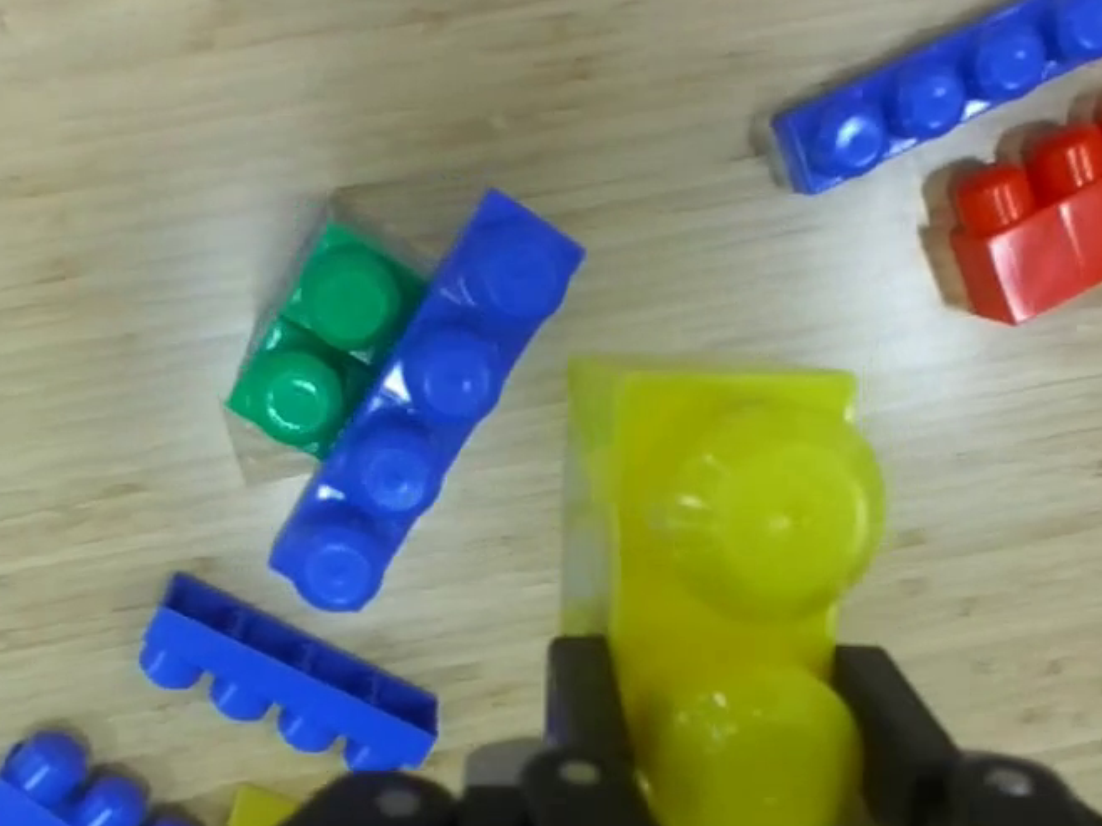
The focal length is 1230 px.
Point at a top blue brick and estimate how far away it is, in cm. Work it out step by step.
Position in the image: (1002, 56)
Edge pixels: (934, 43), (970, 118)
Apparent size = sqrt((970 - 934)^2 + (118 - 43)^2) = 83 px
Physical size: about 3.2 cm
Distance from the camera = focal length * physical size / apparent size = 1230 * 3.2 / 83 = 47.4 cm
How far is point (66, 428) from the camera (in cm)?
48.6
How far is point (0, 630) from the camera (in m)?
0.511
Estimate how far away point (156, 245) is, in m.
0.466
